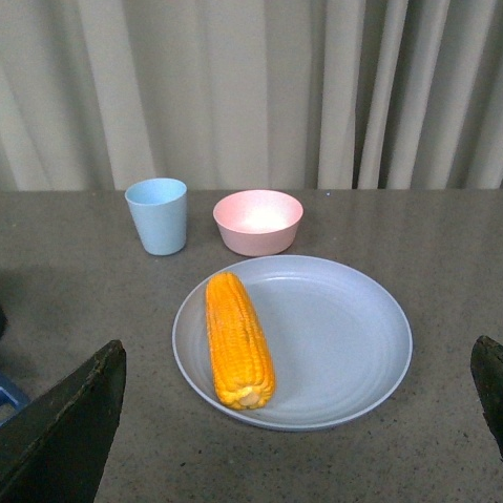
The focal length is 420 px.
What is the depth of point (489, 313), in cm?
45.3
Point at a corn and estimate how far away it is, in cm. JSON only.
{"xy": [245, 382], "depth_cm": 32.8}
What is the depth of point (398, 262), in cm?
53.3
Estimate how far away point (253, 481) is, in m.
0.302
